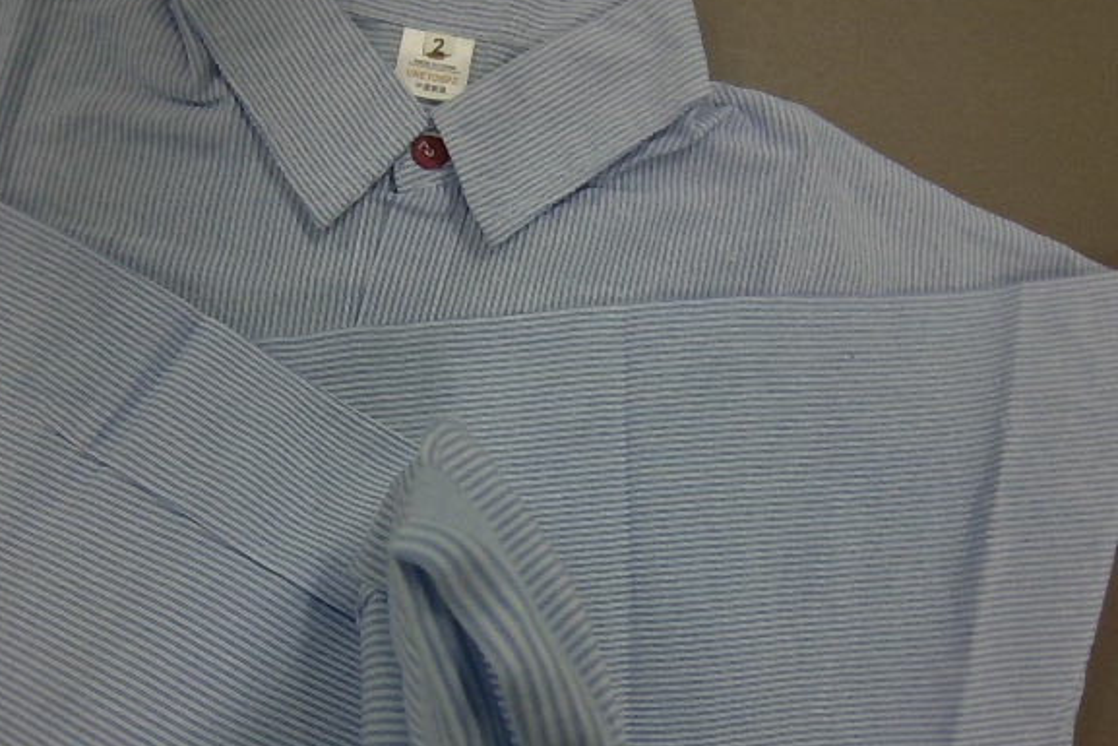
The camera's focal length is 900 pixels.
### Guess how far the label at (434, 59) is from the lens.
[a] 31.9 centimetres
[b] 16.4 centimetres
[a] 31.9 centimetres

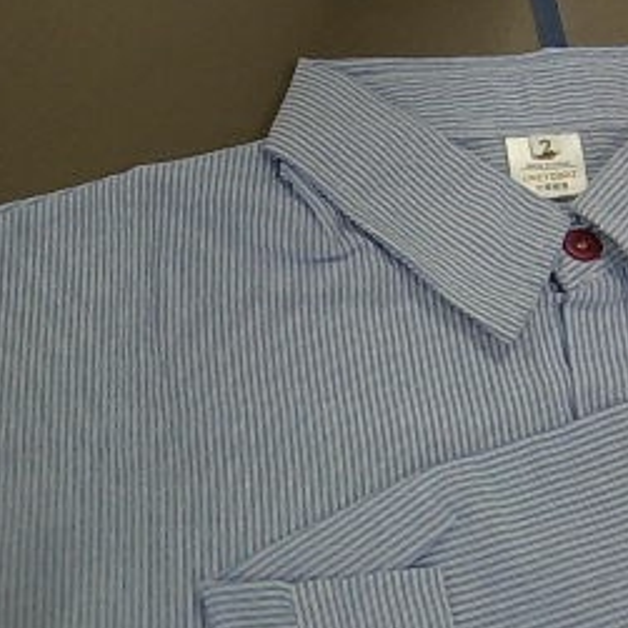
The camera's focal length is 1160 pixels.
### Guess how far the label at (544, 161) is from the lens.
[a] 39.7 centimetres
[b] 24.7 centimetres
[a] 39.7 centimetres

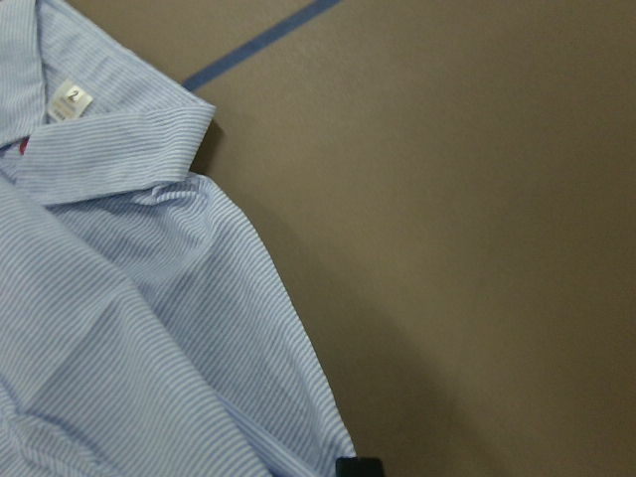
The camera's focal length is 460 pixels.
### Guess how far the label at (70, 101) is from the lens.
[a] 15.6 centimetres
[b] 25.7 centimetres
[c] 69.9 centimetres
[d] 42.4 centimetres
[b] 25.7 centimetres

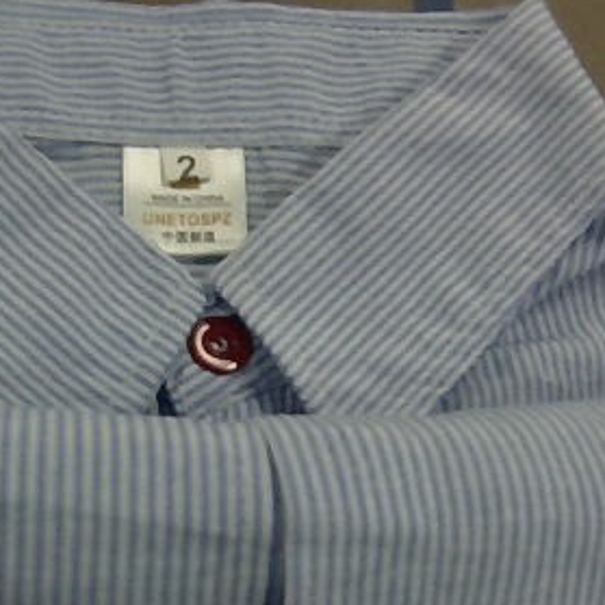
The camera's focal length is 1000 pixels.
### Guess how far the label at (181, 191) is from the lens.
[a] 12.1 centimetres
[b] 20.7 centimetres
[b] 20.7 centimetres

